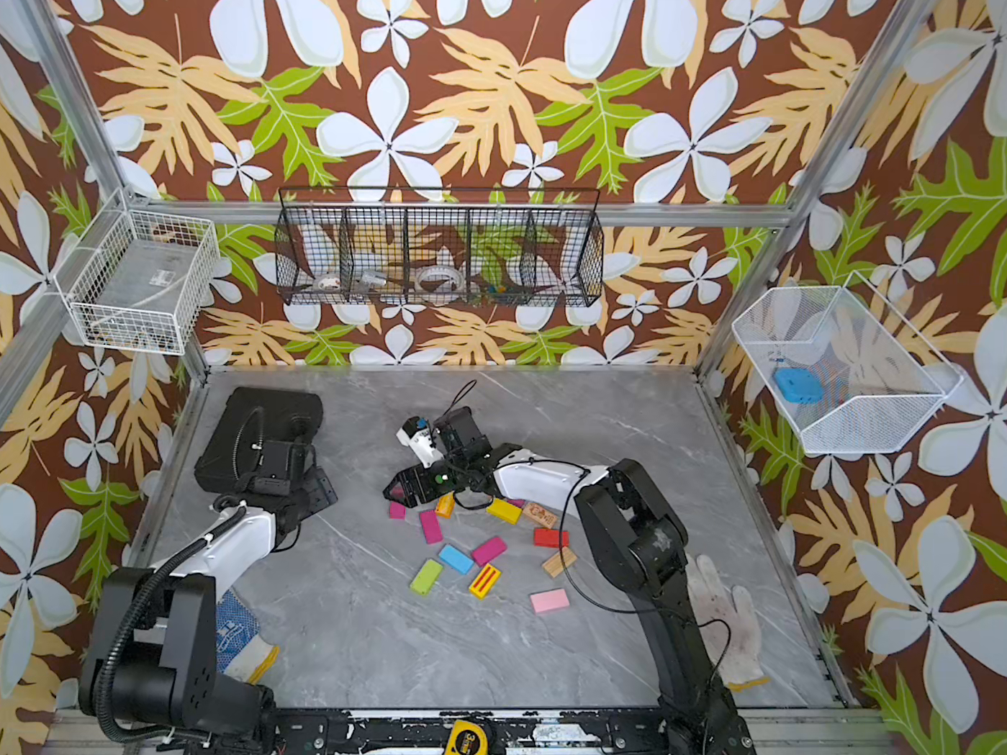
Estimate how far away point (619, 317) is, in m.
1.161
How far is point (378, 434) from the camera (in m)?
1.120
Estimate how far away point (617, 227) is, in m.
0.996
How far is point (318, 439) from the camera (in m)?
1.091
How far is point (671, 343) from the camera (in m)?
1.217
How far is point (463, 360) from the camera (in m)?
1.258
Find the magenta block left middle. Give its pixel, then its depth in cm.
(430, 522), 98.2 cm
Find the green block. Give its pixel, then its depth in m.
(422, 583), 0.902 m
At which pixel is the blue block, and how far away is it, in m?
(460, 561), 0.922 m
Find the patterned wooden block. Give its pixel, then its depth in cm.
(533, 512), 97.7 cm
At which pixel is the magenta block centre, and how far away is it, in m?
(490, 550), 0.949 m
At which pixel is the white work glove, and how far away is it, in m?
(718, 607), 0.881 m
